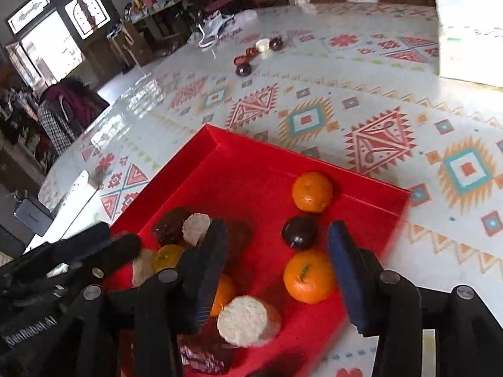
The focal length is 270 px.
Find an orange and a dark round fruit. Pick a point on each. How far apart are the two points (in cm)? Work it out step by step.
Orange: at (307, 276), depth: about 14.9 cm
Dark round fruit: at (300, 230), depth: about 18.3 cm
Gap in the image plane: about 2.1 cm
Depth gap = 18.3 - 14.9 = 3.4 cm
Distance = sqrt(gap in the image plane^2 + depth gap^2) = sqrt(2.1^2 + 3.4^2) = 4.0 cm
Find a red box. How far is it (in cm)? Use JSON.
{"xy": [226, 175], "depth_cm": 27.5}
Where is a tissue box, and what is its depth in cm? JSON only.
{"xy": [485, 32], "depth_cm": 21.1}
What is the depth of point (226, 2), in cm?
289.9
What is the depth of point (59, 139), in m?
0.829
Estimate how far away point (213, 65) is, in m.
0.523
